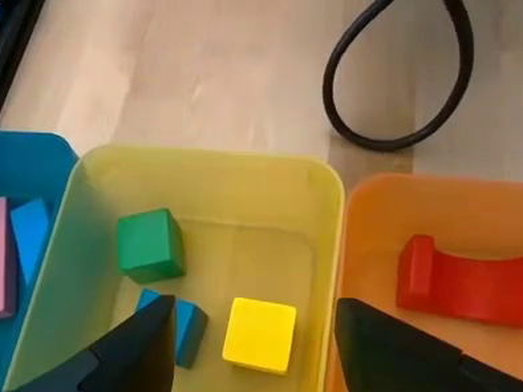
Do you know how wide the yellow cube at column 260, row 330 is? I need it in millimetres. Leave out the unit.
29

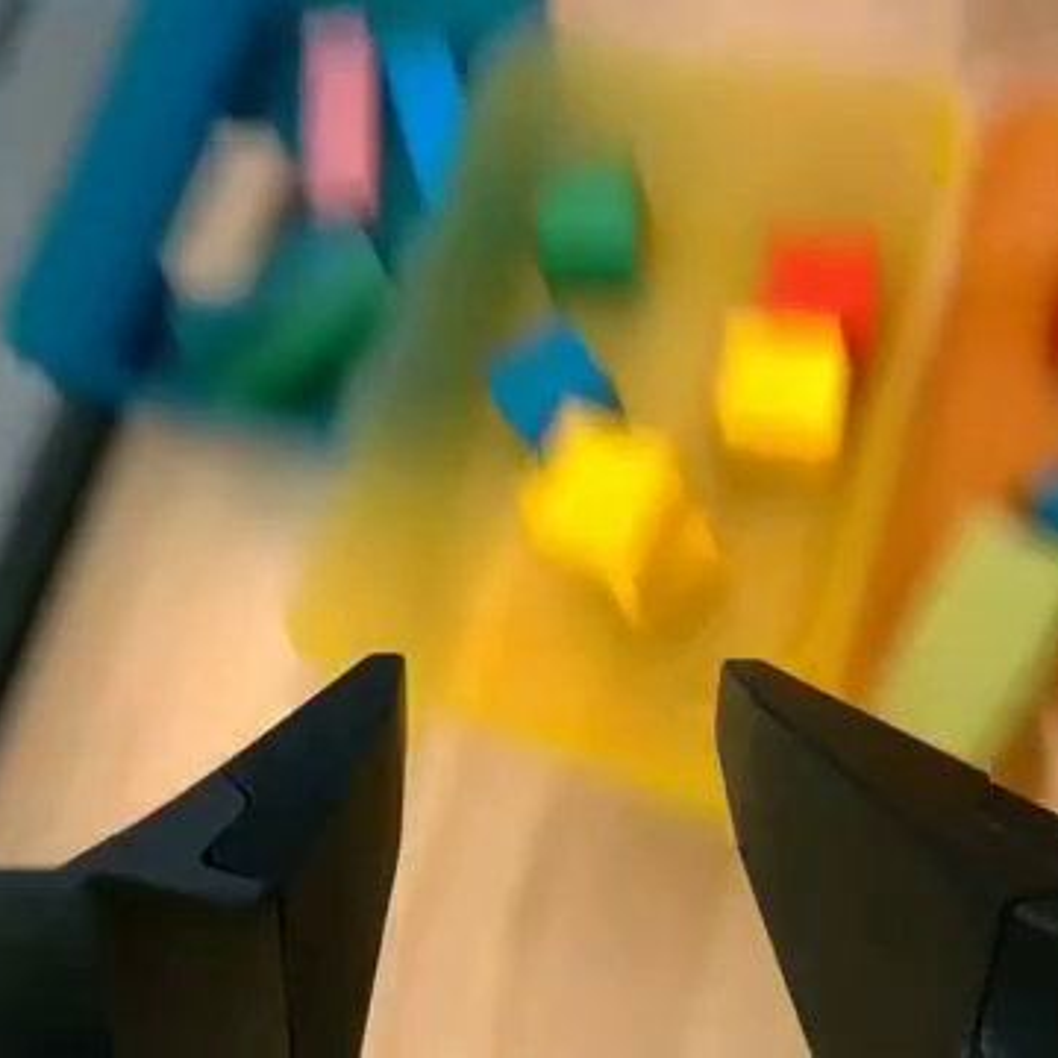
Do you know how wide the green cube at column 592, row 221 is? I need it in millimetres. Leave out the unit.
32

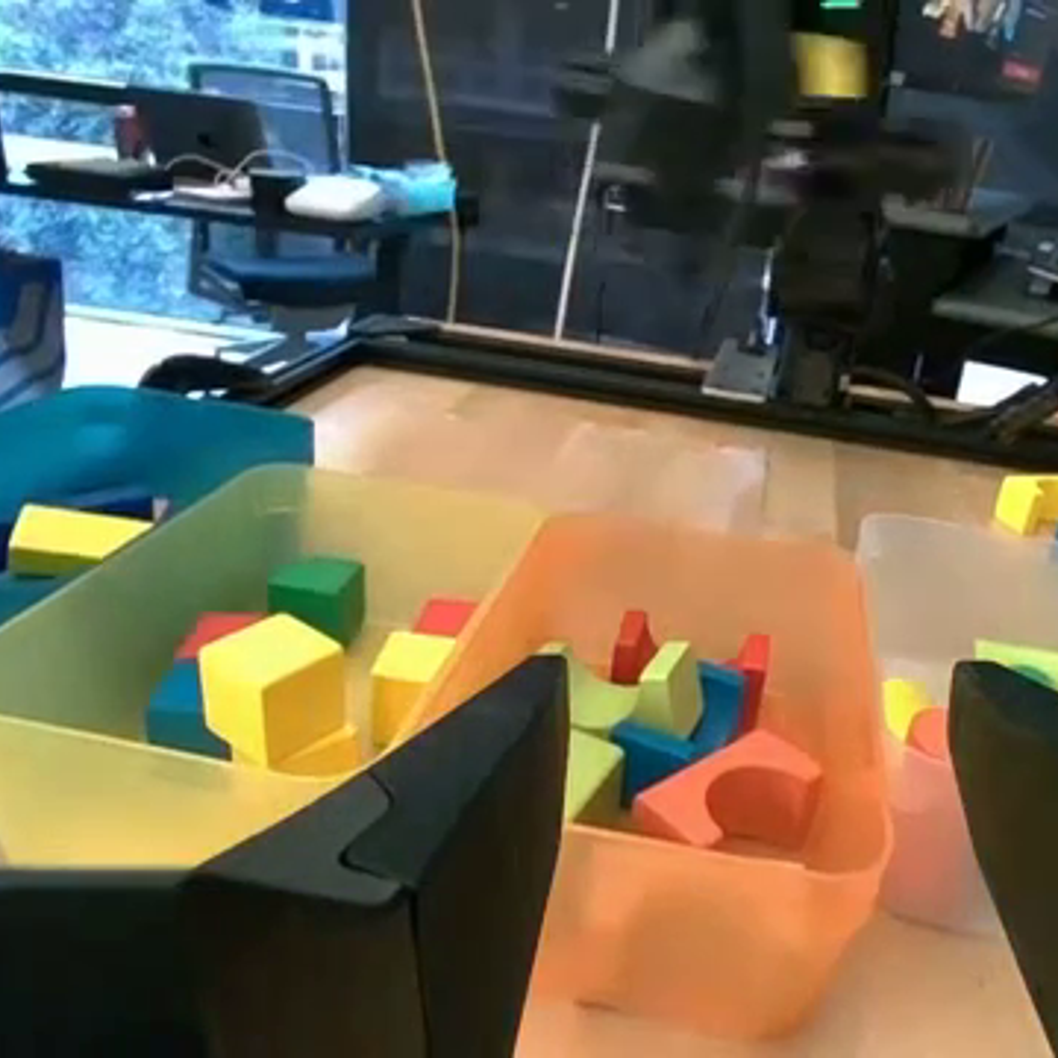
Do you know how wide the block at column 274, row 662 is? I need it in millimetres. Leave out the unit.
45

